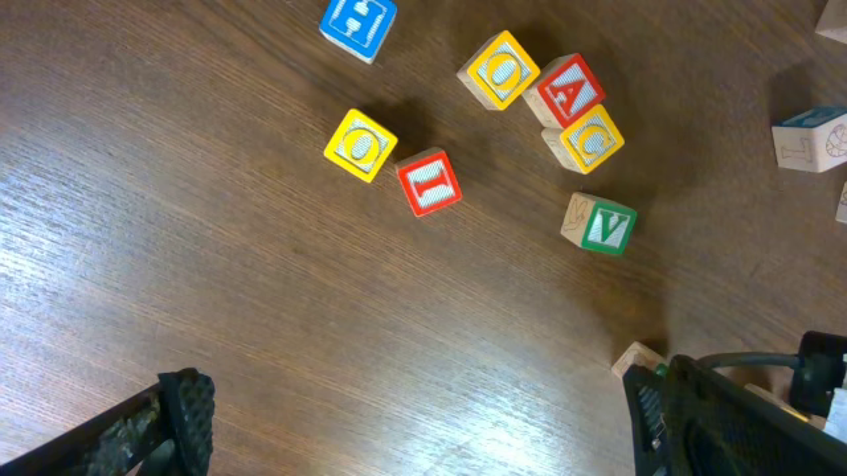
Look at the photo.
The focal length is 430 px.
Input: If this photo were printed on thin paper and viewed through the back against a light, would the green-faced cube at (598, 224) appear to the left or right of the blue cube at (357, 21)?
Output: Left
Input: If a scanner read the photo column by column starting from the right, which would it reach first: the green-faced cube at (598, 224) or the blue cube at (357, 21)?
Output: The green-faced cube
